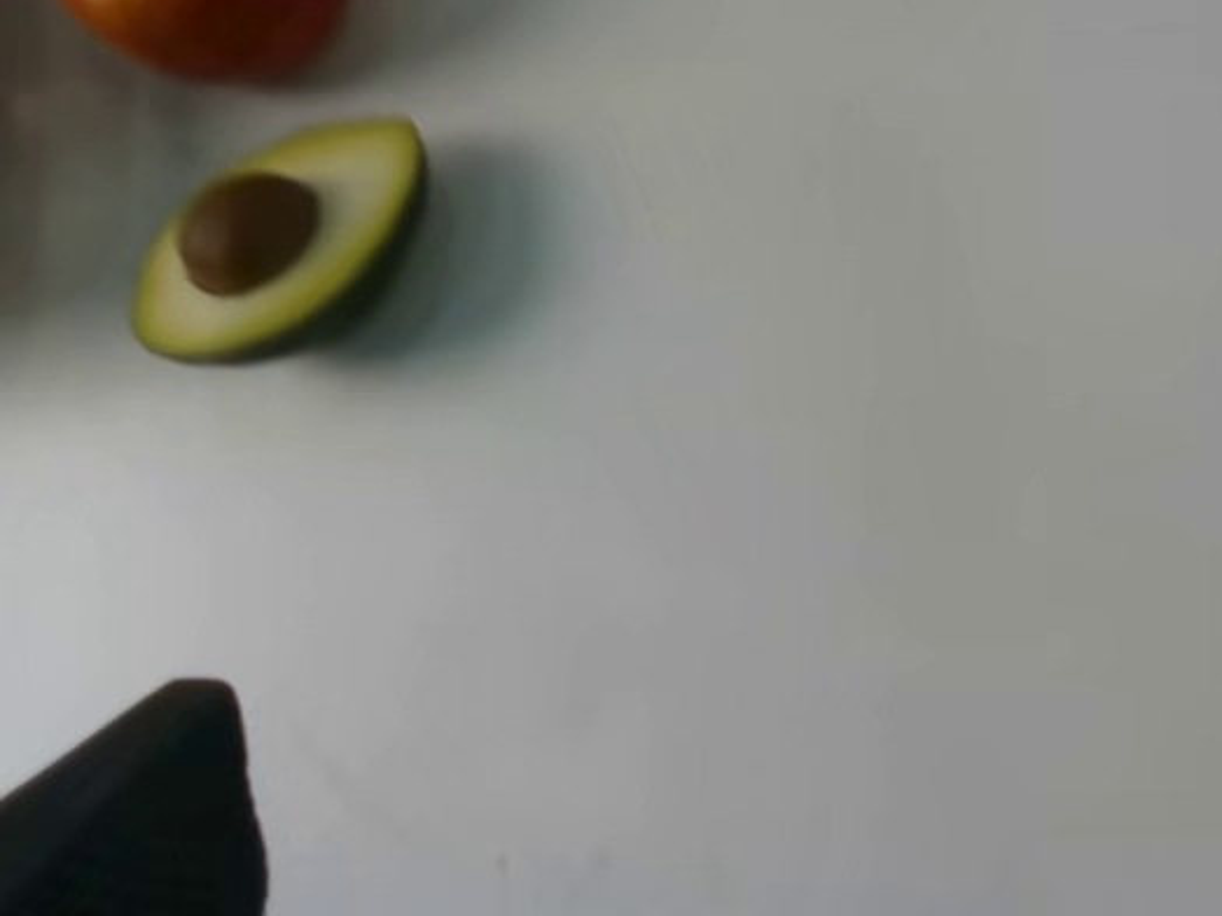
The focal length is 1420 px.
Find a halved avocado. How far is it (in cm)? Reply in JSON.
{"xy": [293, 237], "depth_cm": 38.6}
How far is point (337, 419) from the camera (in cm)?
40.4
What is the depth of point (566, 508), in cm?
38.3
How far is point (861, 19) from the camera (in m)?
0.40
